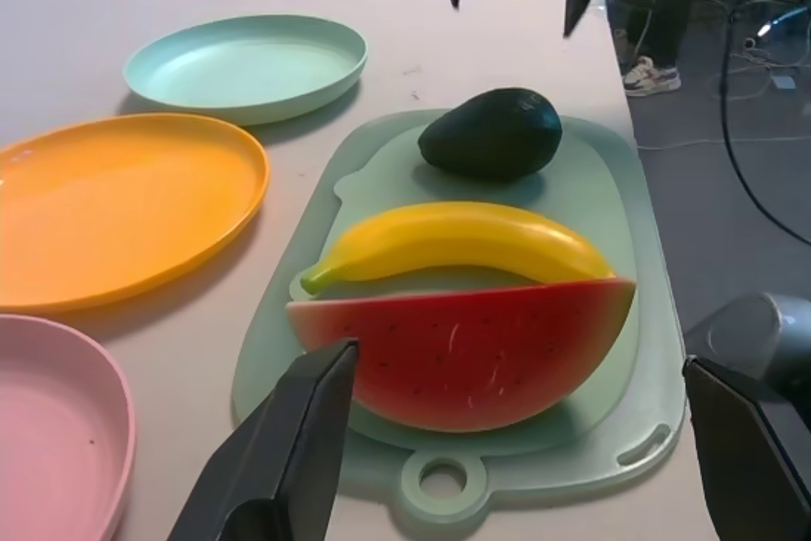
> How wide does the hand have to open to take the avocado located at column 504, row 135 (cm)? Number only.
5.5
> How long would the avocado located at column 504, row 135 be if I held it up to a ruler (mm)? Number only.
91
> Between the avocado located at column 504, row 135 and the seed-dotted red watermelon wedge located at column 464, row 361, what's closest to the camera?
seed-dotted red watermelon wedge
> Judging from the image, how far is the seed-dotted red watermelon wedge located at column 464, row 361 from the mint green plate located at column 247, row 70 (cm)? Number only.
43.9
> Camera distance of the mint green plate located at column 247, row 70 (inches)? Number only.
20.5
